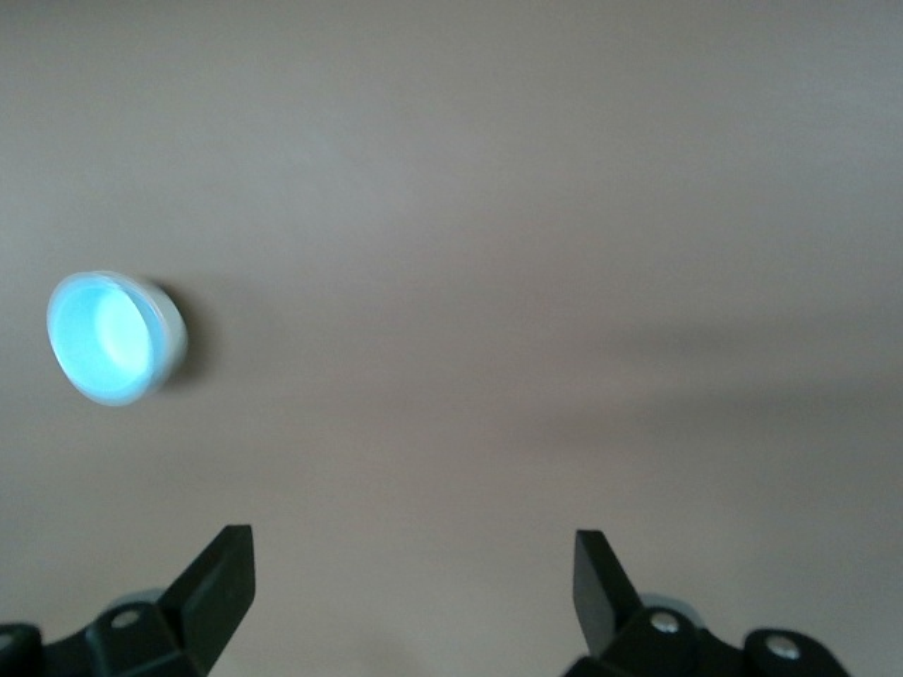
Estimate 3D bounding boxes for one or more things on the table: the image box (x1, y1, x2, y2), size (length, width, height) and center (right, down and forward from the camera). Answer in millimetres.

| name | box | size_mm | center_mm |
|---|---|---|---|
| light blue cup | [47, 271, 188, 406] | [131, 126, 51] | [-344, -4, 567] |

